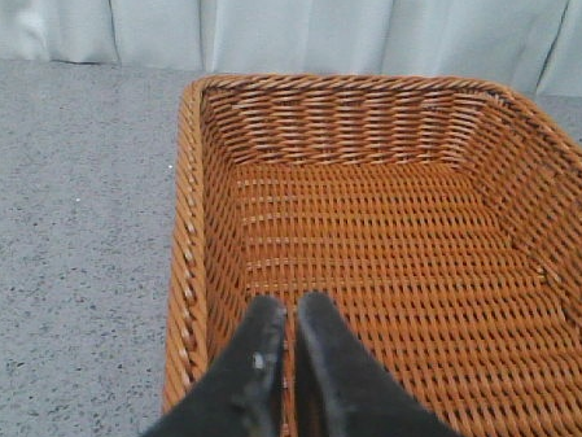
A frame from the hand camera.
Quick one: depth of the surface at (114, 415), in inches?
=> 11.0 in, roughly.
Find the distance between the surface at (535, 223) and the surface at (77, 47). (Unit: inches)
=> Looks like 17.3 in.
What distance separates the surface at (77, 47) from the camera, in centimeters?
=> Its depth is about 59.8 cm.
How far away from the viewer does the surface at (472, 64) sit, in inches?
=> Approximately 24.6 in.
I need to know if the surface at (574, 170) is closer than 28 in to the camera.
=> Yes.
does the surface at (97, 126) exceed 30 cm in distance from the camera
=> Yes.
